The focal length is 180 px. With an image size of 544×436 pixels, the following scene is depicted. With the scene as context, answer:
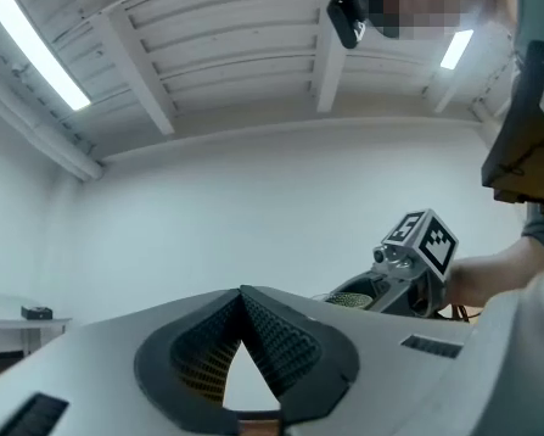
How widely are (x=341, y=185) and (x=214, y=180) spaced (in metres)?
1.163

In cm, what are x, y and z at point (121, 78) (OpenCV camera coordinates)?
(-138.6, -128.5, 105.0)

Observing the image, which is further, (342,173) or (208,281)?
(342,173)

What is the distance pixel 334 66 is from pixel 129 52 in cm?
157.7

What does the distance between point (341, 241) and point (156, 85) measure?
207.1 centimetres

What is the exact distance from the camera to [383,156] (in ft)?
5.490

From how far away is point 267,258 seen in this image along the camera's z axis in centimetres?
144.2

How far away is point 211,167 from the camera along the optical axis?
5.512ft

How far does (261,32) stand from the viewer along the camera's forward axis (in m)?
1.003

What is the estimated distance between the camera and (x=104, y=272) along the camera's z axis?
135.7 cm

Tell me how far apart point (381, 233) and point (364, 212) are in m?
0.223

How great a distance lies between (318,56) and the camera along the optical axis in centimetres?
119.2

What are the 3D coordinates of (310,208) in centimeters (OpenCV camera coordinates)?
(32.8, -7.3, 154.9)

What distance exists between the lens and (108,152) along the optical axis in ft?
5.379

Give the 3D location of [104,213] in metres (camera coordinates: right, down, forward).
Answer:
(-1.845, 0.015, 1.537)

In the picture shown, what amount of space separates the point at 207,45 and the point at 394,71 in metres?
1.894

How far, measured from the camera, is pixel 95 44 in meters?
0.661

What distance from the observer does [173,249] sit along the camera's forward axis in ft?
4.768

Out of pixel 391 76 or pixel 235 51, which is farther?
pixel 391 76

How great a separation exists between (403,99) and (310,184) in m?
1.694
